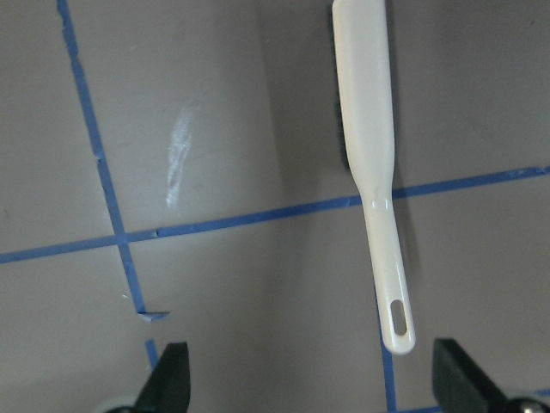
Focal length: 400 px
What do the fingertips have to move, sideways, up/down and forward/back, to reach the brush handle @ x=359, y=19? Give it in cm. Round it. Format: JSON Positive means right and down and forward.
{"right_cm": 4, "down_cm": -17, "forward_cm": 11}
